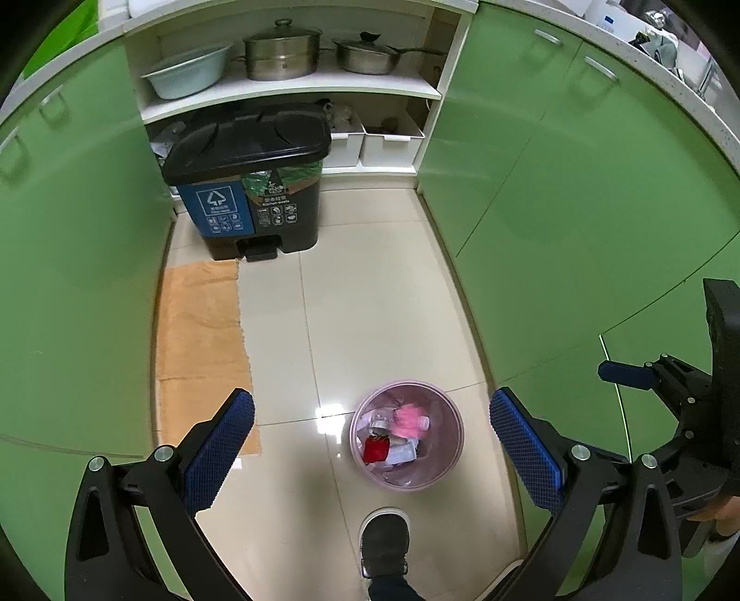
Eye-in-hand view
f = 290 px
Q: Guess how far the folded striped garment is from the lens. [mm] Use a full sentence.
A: I don't see any folded striped garment in this image.
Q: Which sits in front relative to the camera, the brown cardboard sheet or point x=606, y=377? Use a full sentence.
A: Of the brown cardboard sheet and point x=606, y=377, the shallower in depth is point x=606, y=377.
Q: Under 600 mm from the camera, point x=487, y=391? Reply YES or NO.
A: NO
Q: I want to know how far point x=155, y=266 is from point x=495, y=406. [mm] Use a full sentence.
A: Going straight from point x=155, y=266 to point x=495, y=406 covers 943 mm.
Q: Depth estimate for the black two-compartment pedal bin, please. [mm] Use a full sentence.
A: The black two-compartment pedal bin is at a depth of 541 mm.
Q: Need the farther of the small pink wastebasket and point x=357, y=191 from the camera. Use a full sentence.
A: Of the small pink wastebasket and point x=357, y=191, the more distant from the viewpoint is point x=357, y=191.
